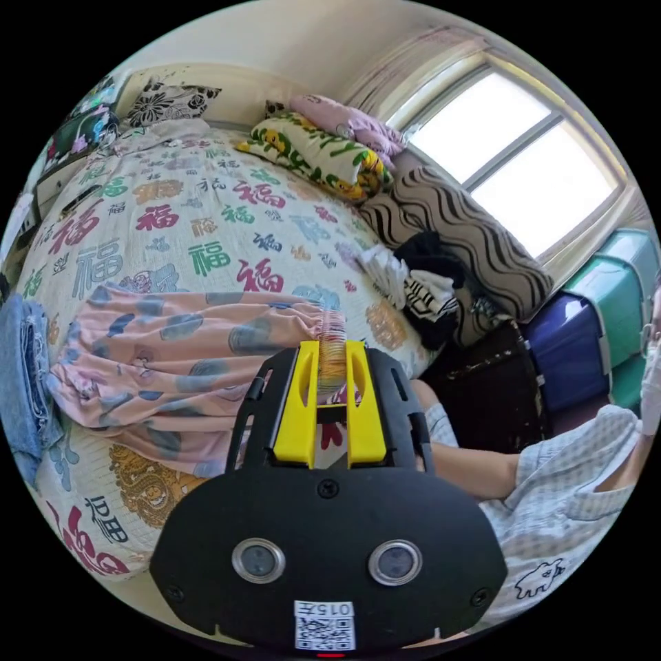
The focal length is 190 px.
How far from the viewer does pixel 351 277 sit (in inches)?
25.11

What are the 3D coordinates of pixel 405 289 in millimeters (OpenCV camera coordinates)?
(261, -180, 678)

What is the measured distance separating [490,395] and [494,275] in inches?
22.13

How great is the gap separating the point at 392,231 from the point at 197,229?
3.084 ft

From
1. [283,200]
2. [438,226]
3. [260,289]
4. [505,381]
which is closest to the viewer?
[260,289]

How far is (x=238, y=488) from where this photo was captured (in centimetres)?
4.4

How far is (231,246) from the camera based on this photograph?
42.2cm

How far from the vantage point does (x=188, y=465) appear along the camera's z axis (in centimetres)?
19.6

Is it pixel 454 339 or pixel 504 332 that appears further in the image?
pixel 454 339

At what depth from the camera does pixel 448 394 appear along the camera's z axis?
69.4 cm

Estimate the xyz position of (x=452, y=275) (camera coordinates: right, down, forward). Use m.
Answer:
(0.442, -0.234, 0.630)

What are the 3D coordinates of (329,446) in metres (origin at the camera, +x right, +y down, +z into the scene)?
(-0.011, 0.220, 0.358)

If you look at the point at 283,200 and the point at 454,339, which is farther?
the point at 454,339

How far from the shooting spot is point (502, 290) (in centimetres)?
70.0

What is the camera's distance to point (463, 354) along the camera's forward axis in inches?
34.24

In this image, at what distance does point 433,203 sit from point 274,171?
85.0 centimetres

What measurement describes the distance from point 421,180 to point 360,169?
35.3cm

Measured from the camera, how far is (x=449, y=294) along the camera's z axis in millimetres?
655

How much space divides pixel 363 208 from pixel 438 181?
478 mm

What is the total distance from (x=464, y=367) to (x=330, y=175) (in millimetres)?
1146

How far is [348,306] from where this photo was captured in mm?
563

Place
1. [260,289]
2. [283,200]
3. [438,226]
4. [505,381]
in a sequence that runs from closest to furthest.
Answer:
[260,289]
[505,381]
[283,200]
[438,226]

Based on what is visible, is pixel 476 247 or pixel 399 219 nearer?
pixel 476 247
